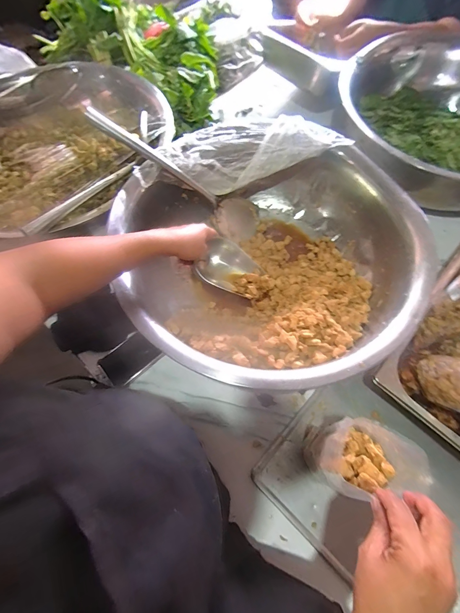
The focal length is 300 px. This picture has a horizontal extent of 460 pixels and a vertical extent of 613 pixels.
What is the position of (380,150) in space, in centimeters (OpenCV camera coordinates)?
(33.3, -34.7, 66.8)

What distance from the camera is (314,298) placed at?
55.8 cm

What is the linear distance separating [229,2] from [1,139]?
90.4 centimetres

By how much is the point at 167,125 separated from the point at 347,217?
0.447 meters

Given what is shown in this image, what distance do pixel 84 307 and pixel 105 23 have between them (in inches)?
33.59

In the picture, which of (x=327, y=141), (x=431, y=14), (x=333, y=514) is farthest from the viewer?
(x=431, y=14)

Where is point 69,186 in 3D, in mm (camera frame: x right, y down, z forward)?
(-353, -263, 661)

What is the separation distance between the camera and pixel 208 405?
56.3 centimetres

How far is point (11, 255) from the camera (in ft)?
1.071

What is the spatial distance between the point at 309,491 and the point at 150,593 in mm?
379

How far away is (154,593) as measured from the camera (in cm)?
20.2

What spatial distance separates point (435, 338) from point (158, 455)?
0.533 m

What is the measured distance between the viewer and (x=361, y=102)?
2.854 ft

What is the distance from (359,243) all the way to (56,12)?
110.8 centimetres

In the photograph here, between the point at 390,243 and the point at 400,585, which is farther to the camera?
the point at 390,243

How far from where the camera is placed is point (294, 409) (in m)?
0.561

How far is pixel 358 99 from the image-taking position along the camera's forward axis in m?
0.860

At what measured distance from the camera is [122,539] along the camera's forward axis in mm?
200

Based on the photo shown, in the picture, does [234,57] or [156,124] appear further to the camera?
[234,57]

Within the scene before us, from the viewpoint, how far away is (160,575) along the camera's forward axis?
0.695 feet

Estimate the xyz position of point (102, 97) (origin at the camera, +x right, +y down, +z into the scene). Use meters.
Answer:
(-0.334, -0.549, 0.787)

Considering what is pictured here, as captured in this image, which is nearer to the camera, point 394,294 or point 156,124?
point 394,294

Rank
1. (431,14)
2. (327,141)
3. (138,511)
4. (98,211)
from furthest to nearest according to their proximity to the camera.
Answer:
1. (431,14)
2. (327,141)
3. (98,211)
4. (138,511)
